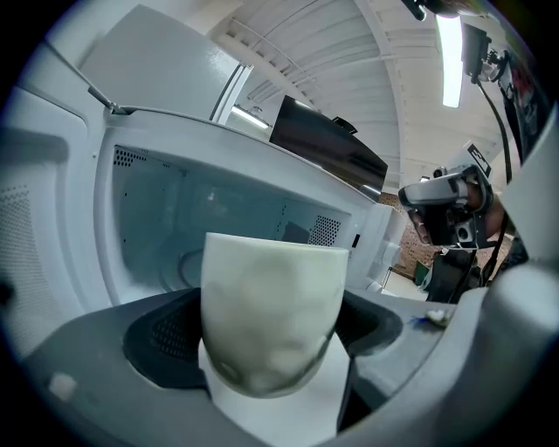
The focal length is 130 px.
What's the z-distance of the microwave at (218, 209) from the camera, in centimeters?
~33.9 cm

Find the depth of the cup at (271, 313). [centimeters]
~5.9 cm

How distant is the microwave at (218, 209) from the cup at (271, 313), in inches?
~13.3 in

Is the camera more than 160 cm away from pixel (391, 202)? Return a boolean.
true

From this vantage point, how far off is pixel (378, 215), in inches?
~7.0 in

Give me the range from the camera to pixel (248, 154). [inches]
~3.9 in

